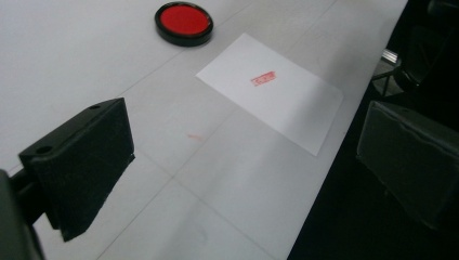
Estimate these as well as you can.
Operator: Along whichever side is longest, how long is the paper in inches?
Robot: 5.8 inches.
